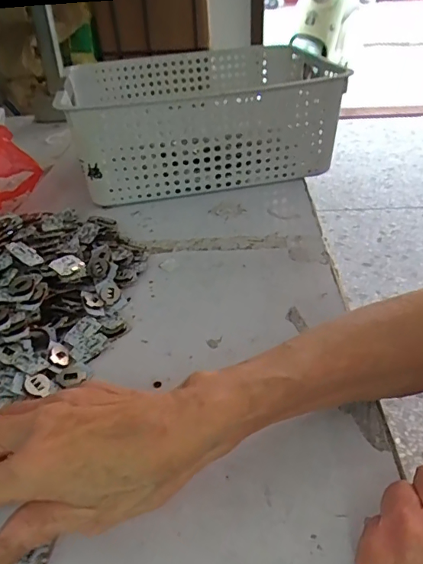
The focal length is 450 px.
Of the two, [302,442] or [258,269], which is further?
[258,269]

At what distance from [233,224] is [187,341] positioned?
201 millimetres

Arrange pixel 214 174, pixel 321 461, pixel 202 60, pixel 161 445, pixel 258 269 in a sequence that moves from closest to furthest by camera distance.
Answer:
pixel 161 445, pixel 321 461, pixel 258 269, pixel 214 174, pixel 202 60

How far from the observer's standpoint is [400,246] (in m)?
2.030

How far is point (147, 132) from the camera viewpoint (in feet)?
1.683

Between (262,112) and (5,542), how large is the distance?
1.559 ft

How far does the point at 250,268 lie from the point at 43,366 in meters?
0.210

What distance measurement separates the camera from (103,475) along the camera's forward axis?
0.682 feet

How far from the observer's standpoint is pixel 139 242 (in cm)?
49.0

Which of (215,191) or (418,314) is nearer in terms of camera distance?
(418,314)

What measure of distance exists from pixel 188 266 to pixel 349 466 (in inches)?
9.67

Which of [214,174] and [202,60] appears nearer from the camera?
[214,174]

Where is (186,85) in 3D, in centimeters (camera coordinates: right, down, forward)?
(-4.1, -32.5, 74.6)

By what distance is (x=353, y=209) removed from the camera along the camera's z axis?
2.444m

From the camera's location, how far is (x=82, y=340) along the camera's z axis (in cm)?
36.0

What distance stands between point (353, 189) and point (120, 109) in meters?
2.460

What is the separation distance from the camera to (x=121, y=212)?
1.804 feet

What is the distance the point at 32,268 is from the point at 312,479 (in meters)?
0.264

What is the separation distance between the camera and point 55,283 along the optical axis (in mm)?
376

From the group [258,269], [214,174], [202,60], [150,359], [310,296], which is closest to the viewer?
[150,359]

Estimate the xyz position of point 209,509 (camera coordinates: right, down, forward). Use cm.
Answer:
(-0.1, 12.6, 24.9)

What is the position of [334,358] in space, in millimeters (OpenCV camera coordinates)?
(69, 43, 253)

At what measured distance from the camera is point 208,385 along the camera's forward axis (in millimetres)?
241
